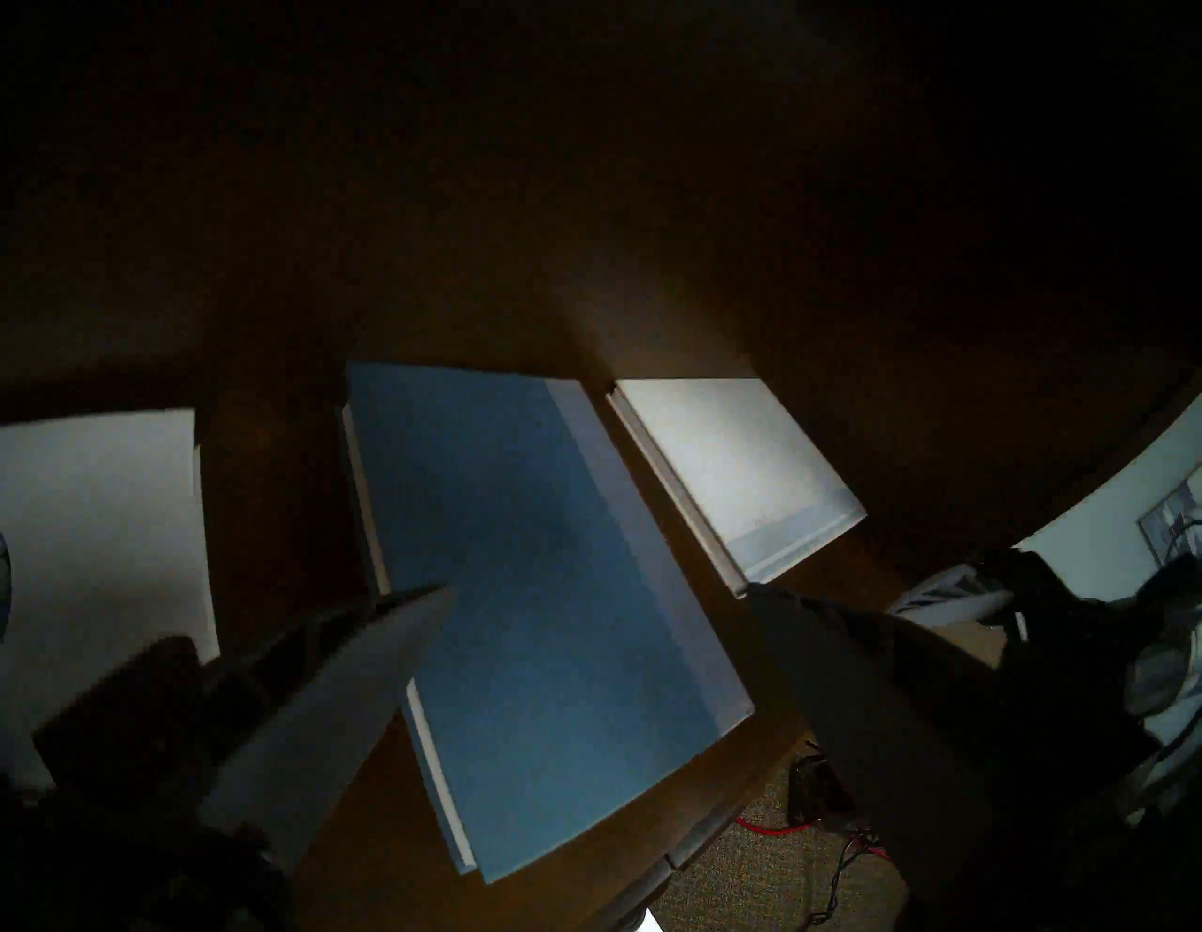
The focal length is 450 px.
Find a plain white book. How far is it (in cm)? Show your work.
Location: (735, 463)
Endpoints: (682, 378), (804, 559)
Span in pixels = √((804 - 682)² + (559 - 378)²) = 218 px
True span ≈ 18.5 cm
Depth = focal length × true span / span in pixels = 450 × 18.5 / 218 = 38.2 cm
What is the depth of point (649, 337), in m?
0.35
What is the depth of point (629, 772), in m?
0.17
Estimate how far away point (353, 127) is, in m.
0.14
